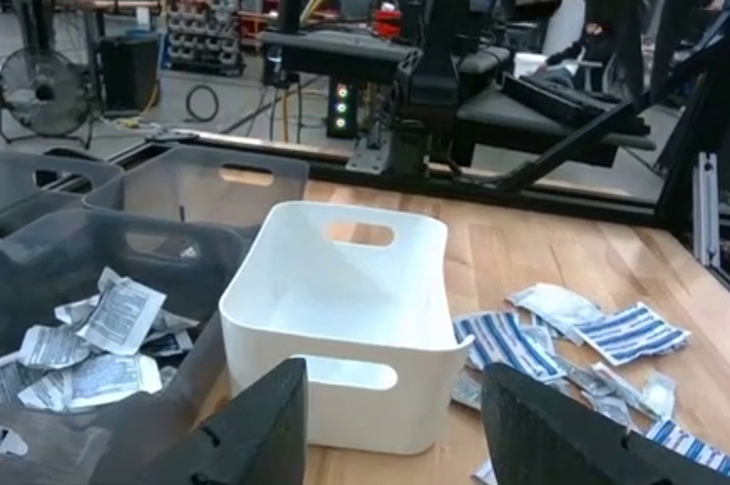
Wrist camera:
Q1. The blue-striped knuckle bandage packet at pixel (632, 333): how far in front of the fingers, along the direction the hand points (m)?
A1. 0.328 m

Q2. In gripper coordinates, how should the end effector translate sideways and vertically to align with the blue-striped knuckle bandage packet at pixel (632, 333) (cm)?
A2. 23.1 cm to the right; 13.9 cm down

